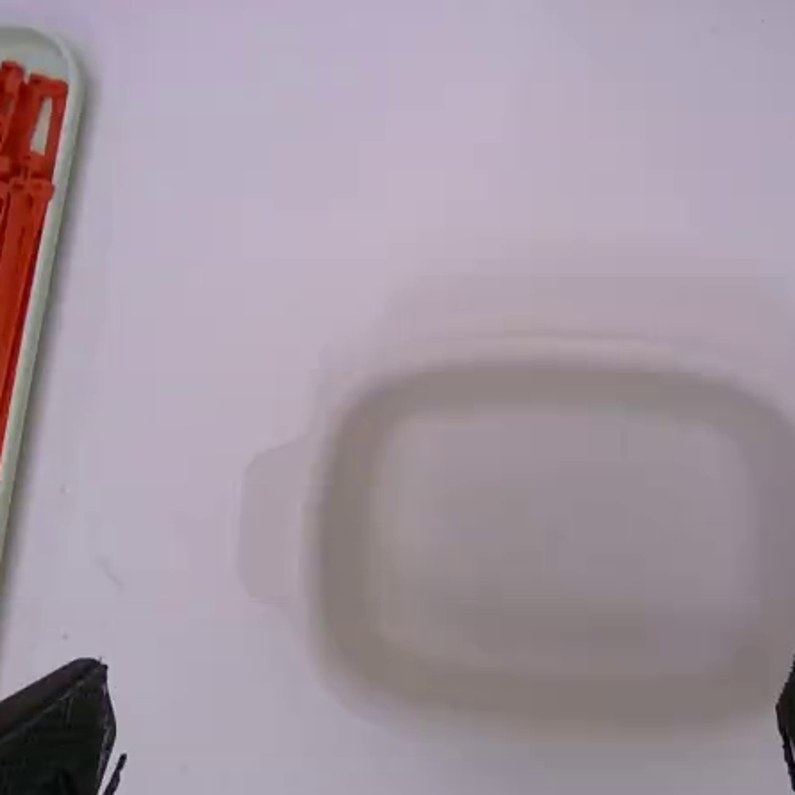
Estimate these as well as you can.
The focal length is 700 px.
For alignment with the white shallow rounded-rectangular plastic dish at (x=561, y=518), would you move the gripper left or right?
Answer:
right
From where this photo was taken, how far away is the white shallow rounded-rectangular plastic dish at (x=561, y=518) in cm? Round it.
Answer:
29
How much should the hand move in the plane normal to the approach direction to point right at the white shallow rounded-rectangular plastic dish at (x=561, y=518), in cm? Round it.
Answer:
right: 5, down: 9
